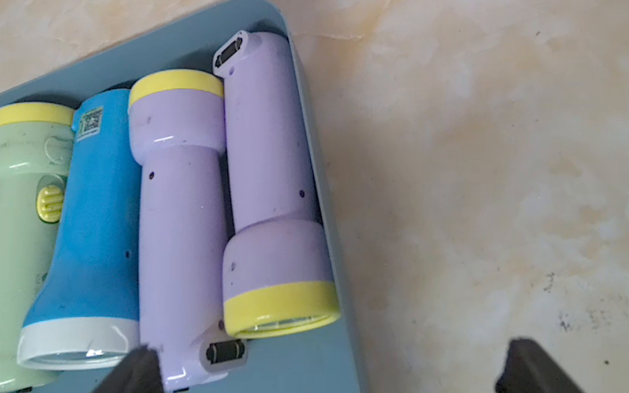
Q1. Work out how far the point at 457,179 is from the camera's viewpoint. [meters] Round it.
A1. 0.22 m.

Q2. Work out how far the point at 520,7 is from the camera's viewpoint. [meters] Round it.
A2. 0.22 m.

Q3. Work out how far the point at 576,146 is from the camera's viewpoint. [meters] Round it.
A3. 0.21 m.

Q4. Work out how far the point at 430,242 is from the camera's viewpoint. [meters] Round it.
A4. 0.22 m.

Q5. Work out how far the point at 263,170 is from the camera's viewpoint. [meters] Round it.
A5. 0.21 m.

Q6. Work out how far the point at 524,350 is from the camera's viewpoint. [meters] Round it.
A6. 0.09 m.

